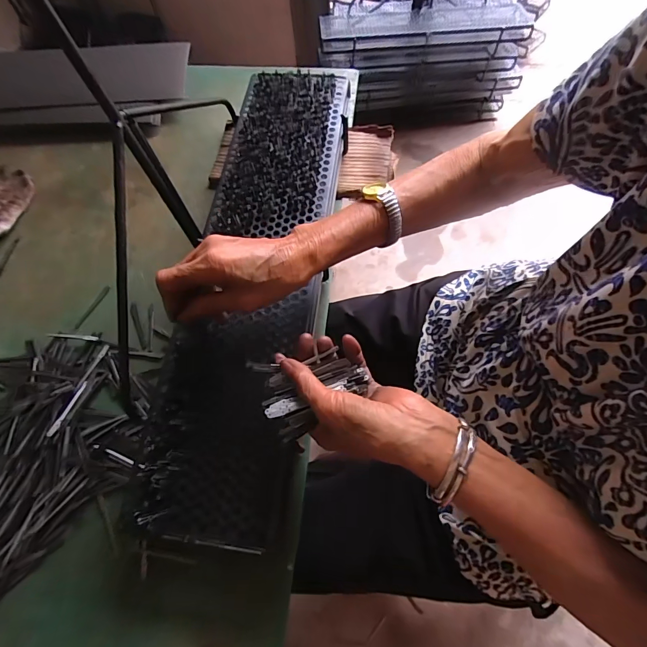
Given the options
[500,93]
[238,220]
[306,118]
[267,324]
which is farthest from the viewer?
[500,93]

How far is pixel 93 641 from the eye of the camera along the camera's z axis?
13.89 inches

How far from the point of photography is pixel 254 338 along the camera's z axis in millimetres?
403

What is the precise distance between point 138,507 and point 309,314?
0.237 metres

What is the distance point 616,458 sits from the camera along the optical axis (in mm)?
242

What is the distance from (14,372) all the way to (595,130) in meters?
0.627

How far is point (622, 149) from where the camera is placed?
0.252 metres

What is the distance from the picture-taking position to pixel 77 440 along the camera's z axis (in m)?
0.425

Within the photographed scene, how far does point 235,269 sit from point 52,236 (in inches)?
16.77

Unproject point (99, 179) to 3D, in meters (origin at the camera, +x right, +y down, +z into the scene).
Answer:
(-0.348, -0.223, 0.593)

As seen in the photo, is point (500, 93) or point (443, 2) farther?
point (500, 93)

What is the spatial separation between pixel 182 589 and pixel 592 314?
42.0 cm

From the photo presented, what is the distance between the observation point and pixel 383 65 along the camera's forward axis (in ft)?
3.941

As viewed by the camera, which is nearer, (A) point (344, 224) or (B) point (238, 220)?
(A) point (344, 224)

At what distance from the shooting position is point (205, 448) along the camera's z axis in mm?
354

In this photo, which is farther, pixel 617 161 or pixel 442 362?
pixel 442 362

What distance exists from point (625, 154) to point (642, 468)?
19.8 cm

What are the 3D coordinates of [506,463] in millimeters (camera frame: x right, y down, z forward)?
(129, 99, 269)

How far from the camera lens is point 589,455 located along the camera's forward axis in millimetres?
272

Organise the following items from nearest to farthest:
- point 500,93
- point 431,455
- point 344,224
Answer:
point 431,455, point 344,224, point 500,93

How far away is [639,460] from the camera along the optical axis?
22.1cm

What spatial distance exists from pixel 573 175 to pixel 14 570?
61.7 centimetres

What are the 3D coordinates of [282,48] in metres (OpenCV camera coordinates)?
(-0.160, -1.084, 1.504)
